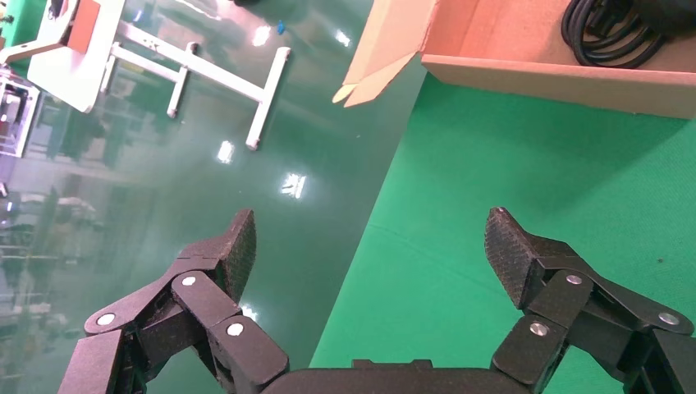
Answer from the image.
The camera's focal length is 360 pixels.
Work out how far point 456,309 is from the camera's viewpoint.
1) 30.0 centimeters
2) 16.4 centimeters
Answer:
1
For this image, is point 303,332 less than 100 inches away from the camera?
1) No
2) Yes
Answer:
2
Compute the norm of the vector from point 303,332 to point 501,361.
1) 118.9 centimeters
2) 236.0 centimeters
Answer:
1
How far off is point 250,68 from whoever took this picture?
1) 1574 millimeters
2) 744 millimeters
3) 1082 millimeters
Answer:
1
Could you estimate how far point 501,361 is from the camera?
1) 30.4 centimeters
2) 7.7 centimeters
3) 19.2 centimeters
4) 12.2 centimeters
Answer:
2
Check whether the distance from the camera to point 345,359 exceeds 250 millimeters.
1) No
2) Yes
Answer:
2
